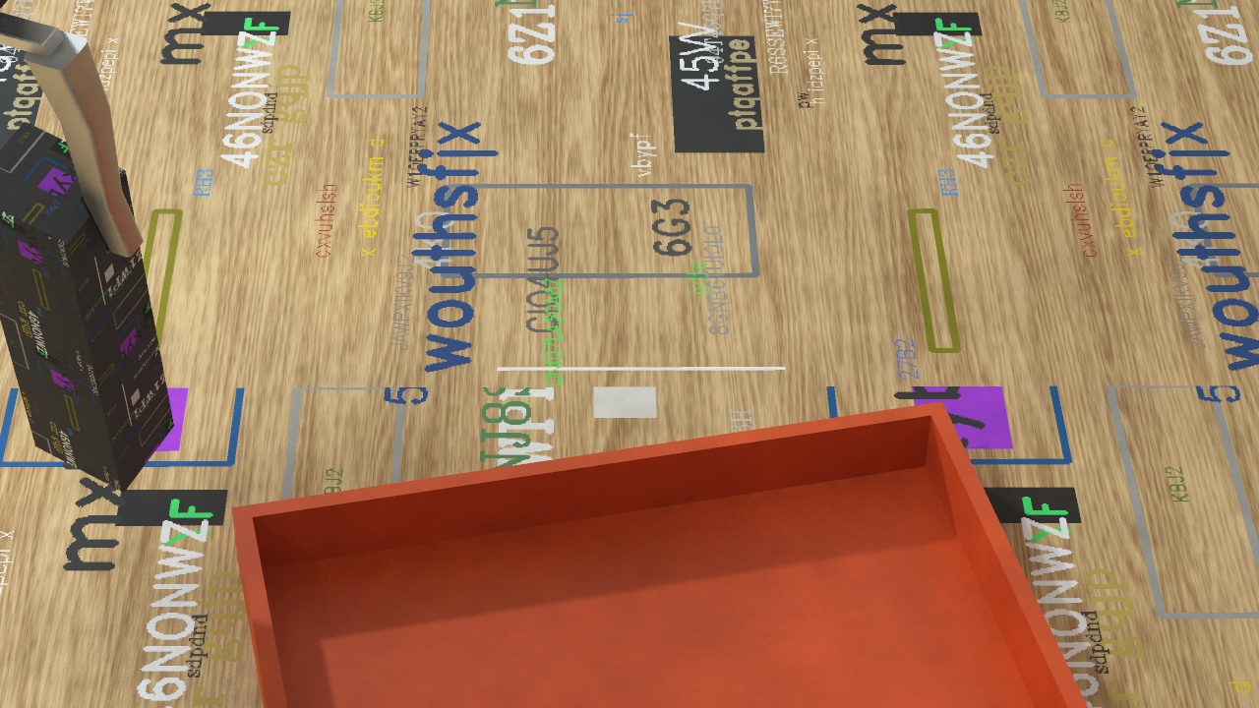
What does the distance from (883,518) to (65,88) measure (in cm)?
45.4

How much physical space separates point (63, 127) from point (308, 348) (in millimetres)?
378

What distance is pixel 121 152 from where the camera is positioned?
1.39m

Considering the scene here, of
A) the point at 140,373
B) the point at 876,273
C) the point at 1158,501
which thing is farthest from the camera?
the point at 876,273

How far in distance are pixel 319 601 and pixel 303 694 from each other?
0.172 feet

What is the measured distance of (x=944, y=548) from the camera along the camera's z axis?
118.5 cm

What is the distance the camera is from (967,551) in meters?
1.18

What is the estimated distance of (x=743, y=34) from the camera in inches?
58.34

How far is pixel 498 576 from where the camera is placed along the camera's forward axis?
45.98 inches

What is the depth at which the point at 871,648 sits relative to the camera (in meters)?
1.14

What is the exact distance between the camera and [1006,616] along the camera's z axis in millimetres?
1137

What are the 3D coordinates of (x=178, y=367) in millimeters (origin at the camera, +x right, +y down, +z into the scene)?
(-209, 6, 1271)

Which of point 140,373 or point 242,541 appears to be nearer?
point 140,373

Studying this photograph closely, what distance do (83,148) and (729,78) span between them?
0.59 metres

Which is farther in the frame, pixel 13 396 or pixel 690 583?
pixel 13 396

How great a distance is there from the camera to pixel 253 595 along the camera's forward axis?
111.5cm

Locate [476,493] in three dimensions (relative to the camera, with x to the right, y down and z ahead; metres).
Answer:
(-0.065, 0.059, 1.170)

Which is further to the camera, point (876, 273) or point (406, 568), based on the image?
point (876, 273)

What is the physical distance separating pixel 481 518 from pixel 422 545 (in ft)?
0.09

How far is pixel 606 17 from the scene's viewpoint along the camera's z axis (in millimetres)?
1493

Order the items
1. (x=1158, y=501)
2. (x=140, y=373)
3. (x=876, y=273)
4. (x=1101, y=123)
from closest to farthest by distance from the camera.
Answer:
1. (x=140, y=373)
2. (x=1158, y=501)
3. (x=876, y=273)
4. (x=1101, y=123)

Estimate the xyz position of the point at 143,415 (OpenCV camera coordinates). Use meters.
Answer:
(-0.192, 0.024, 1.084)

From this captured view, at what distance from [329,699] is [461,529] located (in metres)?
0.11
